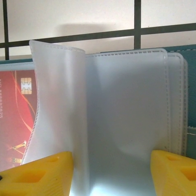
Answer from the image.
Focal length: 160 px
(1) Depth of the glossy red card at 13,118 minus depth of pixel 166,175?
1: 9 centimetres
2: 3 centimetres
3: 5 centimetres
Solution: 3
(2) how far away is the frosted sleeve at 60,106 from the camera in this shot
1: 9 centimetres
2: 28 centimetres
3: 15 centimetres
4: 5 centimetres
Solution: 1
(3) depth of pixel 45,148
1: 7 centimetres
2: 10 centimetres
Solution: 2
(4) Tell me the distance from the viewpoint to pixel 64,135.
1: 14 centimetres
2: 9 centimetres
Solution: 2
